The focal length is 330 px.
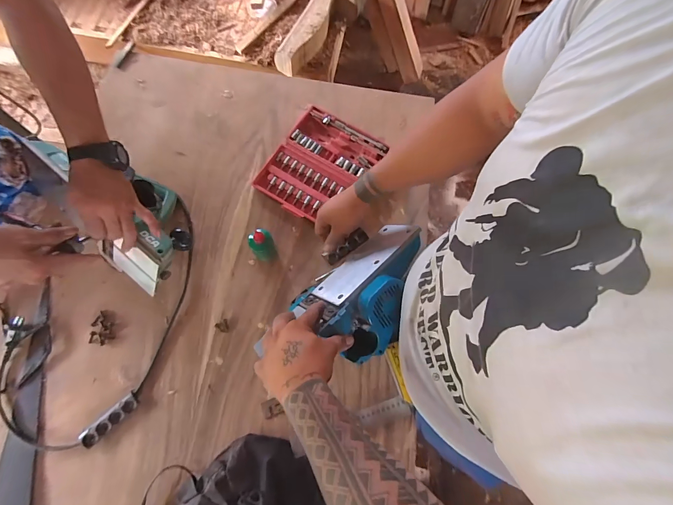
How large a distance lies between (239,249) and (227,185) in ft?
0.566

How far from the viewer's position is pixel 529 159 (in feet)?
0.777

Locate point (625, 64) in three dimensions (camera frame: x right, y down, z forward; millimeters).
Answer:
(163, -106, 186)

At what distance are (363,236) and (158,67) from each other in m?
0.694

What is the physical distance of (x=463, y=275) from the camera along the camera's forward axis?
320mm

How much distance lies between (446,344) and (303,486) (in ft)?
1.316

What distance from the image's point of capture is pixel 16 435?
0.591 m

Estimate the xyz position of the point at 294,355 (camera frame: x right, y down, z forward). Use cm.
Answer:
(-5.5, 13.5, 43.1)

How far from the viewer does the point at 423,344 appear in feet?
1.286

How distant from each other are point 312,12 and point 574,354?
1.505m

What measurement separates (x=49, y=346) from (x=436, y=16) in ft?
8.400

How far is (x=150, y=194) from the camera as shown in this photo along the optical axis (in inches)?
24.02

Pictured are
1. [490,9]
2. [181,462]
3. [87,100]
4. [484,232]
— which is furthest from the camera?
[490,9]

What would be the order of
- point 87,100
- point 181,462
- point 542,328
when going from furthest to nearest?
point 181,462, point 87,100, point 542,328

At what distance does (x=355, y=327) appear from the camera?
20.71 inches

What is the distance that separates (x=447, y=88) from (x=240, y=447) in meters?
2.037

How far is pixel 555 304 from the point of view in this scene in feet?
0.669

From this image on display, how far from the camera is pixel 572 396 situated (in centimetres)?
17.9

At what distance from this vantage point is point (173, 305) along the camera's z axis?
678 millimetres

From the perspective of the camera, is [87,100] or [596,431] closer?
[596,431]

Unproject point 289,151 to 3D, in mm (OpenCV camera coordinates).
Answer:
(-109, -235, 770)

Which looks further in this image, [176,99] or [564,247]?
[176,99]

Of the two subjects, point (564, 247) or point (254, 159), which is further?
point (254, 159)
